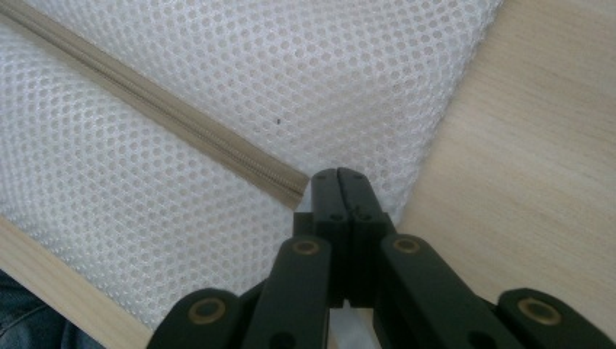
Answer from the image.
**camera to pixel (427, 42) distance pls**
roughly 9.3 centimeters

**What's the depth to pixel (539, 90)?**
roughly 12.4 centimeters

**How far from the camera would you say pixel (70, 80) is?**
roughly 11.1 centimeters

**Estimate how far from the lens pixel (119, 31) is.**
roughly 10.6 centimeters

